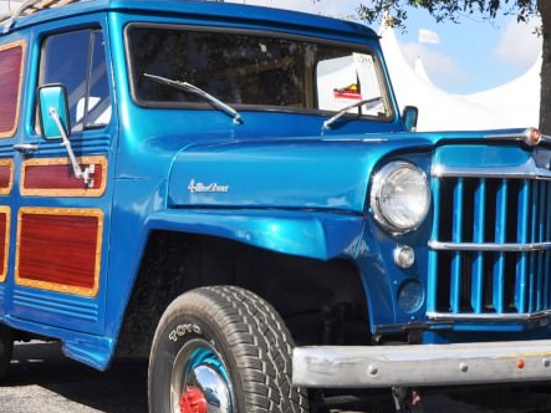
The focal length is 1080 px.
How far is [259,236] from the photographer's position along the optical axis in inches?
145

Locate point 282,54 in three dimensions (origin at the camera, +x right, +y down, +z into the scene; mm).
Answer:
(37, -745, 5305)

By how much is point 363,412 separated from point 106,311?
1330 mm

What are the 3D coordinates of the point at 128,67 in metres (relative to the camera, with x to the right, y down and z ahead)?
(-0.66, -0.62, 4.88)

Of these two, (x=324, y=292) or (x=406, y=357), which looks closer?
(x=406, y=357)

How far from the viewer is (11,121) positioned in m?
5.85

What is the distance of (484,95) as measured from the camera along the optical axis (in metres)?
30.0

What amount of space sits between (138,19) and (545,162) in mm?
2002

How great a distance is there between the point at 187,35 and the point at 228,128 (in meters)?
0.52

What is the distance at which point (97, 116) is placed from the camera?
196 inches

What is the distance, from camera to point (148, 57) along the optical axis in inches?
195

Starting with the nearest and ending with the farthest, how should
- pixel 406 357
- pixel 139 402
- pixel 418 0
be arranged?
pixel 406 357 → pixel 139 402 → pixel 418 0

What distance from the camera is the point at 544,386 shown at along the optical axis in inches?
179

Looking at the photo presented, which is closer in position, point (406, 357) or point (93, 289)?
point (406, 357)

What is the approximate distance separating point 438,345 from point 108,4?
2.35 meters

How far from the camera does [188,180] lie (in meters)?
4.29

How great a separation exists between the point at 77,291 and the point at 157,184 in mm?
811

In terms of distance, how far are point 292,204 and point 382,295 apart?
1.51 feet

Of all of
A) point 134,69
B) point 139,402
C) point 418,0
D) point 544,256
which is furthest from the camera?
point 418,0

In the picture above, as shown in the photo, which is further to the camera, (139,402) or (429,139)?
(139,402)

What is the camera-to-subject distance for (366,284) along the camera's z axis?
3.78 m

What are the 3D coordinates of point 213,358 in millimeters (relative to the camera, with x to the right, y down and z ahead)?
(-230, 564, 3976)

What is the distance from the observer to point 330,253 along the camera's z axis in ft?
11.7
